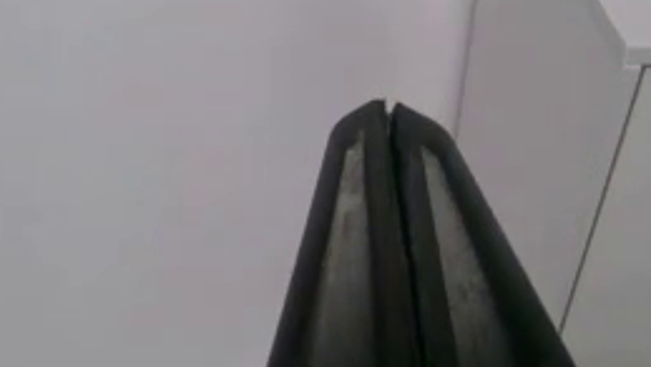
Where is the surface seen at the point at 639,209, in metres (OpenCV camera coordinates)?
(0.146, 0.012, 0.386)

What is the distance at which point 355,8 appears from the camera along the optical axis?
1.992ft

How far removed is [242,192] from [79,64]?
18.0 cm

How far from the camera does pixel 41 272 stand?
2.557 ft

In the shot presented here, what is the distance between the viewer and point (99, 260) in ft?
2.536

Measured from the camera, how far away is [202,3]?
1.968 feet

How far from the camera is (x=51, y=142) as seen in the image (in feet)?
2.218

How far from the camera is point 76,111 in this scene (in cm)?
65.6

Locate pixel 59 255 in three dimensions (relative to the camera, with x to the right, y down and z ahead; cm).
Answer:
(-24.6, 6.6, 76.4)

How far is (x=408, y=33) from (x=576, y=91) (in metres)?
0.243

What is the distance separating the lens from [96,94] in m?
0.646

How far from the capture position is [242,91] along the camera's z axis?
2.143 feet

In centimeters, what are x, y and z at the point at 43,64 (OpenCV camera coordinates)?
(-21.4, -9.1, 62.5)

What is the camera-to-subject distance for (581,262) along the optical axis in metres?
0.408

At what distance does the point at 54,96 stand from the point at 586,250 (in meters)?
0.429

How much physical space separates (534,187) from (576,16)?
11.9 centimetres

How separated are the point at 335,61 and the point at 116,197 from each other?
233 mm
